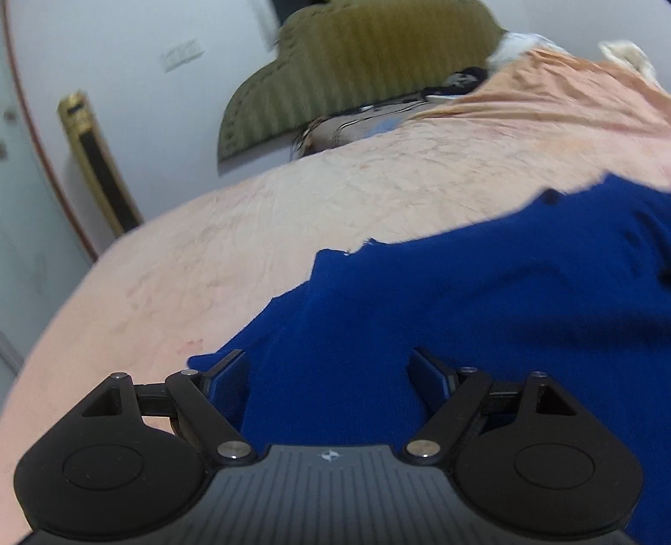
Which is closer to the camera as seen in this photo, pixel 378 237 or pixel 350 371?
pixel 350 371

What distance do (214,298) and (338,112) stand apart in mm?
1291

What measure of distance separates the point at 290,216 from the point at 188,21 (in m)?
1.291

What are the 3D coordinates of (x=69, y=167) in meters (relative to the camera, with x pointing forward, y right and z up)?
(1.000, -1.163, 0.471)

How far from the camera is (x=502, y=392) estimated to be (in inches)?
3.56

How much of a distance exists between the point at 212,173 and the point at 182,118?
11.20 inches

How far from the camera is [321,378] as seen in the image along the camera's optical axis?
153 mm

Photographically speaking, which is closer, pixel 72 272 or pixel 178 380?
pixel 178 380

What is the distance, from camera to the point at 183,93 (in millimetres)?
1089

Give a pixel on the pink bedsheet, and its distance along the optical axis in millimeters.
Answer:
(204, 258), 355 millimeters

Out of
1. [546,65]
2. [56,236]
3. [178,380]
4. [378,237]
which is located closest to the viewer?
[178,380]

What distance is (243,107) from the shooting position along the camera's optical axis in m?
1.183

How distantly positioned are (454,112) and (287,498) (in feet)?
2.345

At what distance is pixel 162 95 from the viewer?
1.058 m

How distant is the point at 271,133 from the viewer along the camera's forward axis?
1.272 m

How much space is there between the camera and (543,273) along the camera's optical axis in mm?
170

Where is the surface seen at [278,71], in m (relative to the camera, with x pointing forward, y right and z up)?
(1.161, -0.236, 0.855)

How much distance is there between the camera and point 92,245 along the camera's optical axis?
118.0 centimetres
